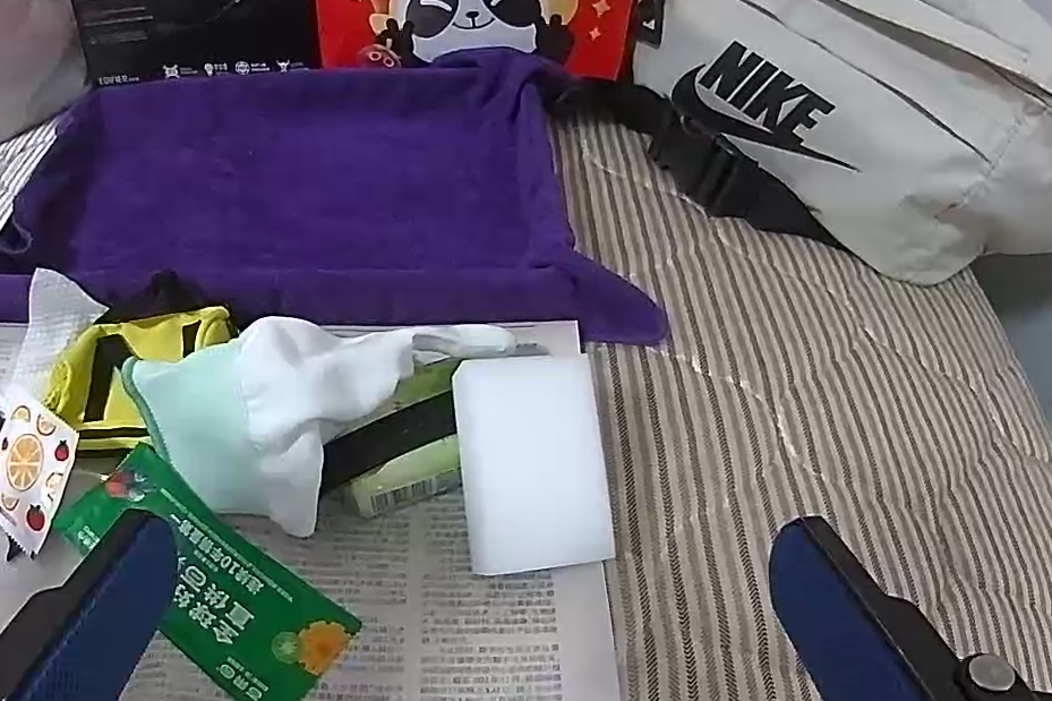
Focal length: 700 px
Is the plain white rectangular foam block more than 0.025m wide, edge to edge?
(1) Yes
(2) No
1
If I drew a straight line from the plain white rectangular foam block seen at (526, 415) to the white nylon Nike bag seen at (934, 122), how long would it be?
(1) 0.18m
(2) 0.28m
2
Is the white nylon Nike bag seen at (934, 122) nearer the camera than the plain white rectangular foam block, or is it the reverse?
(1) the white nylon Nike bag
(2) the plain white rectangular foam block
2
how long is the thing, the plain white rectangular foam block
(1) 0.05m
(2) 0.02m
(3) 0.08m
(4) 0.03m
3
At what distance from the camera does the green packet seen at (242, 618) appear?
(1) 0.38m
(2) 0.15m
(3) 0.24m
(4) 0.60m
3
